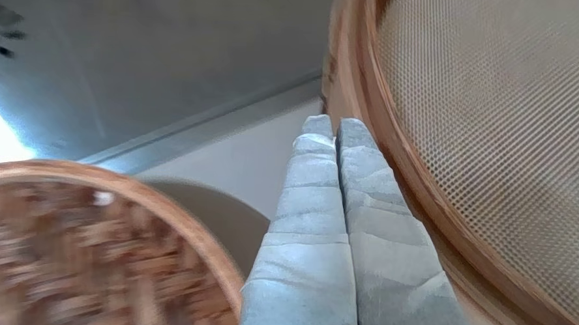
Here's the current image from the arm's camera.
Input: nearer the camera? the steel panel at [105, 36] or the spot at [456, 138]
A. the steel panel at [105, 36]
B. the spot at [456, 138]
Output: B
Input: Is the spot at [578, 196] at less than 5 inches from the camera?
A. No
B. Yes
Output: A
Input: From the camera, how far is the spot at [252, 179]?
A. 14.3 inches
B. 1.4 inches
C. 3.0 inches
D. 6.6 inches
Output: A
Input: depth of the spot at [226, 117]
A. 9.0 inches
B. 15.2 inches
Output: B
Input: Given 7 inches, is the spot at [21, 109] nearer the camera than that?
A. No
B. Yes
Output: A
